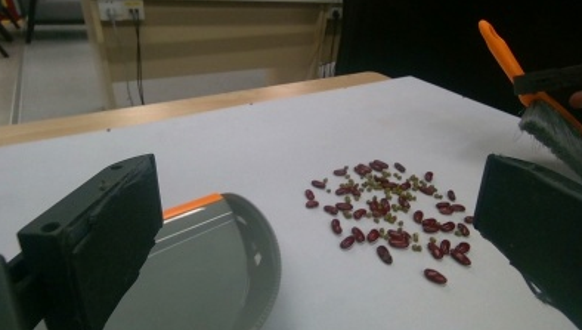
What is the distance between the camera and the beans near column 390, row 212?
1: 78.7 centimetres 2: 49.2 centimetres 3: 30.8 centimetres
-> 3
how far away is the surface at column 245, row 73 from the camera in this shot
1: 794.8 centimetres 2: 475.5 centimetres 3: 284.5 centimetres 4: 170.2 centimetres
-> 4
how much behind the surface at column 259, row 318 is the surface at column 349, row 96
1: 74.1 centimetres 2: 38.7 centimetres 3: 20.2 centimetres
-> 2
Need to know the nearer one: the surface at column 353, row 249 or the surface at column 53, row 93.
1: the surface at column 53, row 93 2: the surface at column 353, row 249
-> 2
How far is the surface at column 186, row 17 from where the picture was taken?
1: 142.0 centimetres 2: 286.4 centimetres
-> 1
